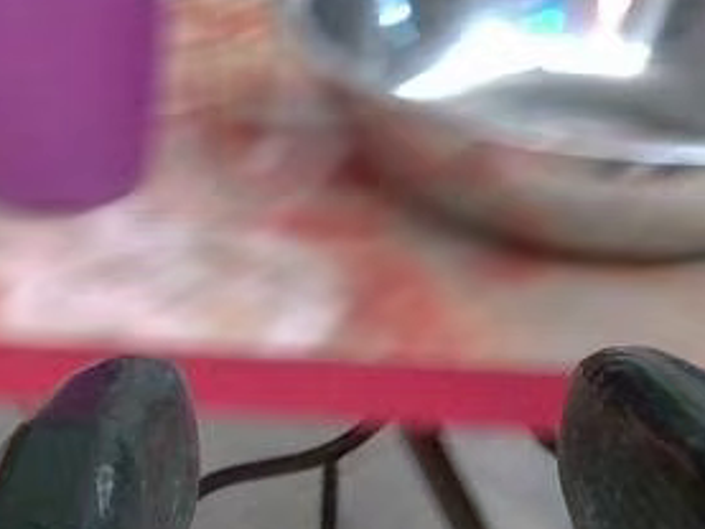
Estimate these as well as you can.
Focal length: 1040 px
### which of the spot at (278, 194) and the cup near (24, 19) does the camera see from farther away
the spot at (278, 194)

### Is the spot at (250, 225) nearer the camera than the spot at (665, 492), or is it the reverse?
the spot at (665, 492)

### Estimate the camera's range to the spot at (403, 306). Measure in centimeters.
23.8 centimeters

